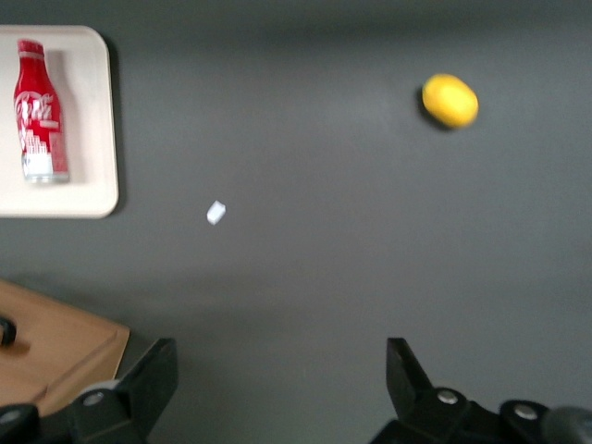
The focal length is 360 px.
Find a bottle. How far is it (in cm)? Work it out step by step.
Pixel: (38, 110)
Edges: (29, 40), (46, 181)
Size in the image = sqrt((46 - 29)^2 + (181 - 40)^2) = 142 px
Actual size: about 18.7 cm
Depth = focal length * actual size / size in the image = 360 * 18.7 / 142 = 47.4 cm
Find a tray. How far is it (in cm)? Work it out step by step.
Pixel: (77, 55)
Edges: (59, 26), (59, 216)
Size in the image = 216 - 26 = 190 px
Actual size: about 27.6 cm
Depth = focal length * actual size / size in the image = 360 * 27.6 / 190 = 52.3 cm
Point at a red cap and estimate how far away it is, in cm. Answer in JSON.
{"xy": [25, 45], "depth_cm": 46.8}
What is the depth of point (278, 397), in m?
0.59
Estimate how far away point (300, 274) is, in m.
0.56
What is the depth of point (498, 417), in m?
0.09
